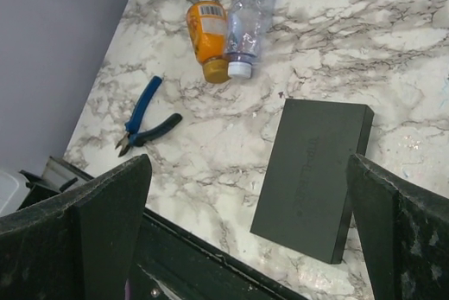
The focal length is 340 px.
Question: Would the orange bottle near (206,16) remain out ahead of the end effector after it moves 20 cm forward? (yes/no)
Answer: Yes.

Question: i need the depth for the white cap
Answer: Around 46 cm.

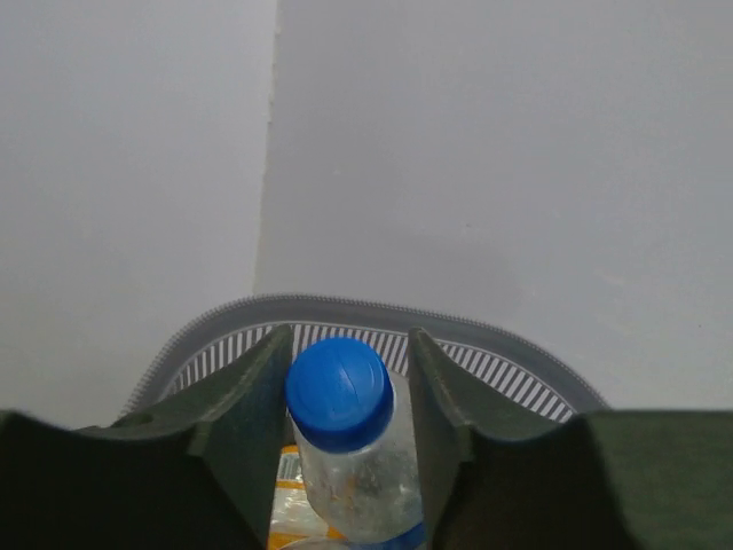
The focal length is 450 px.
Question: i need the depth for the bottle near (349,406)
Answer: Around 12 cm.

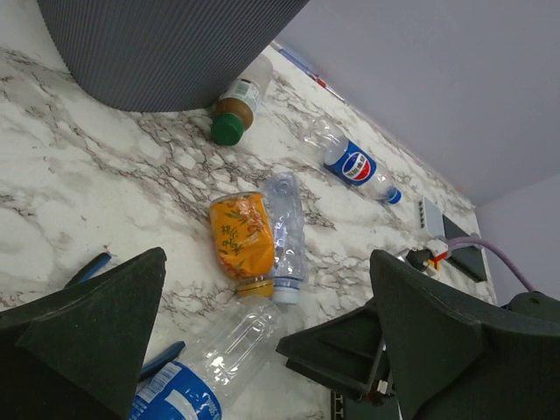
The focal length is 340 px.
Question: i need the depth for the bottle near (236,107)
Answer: Around 44 cm.

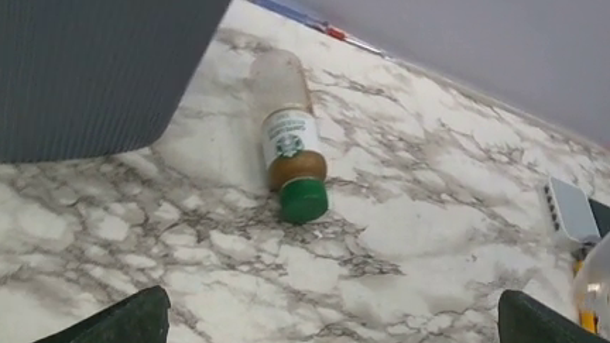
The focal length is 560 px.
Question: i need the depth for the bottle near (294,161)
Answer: Around 46 cm.

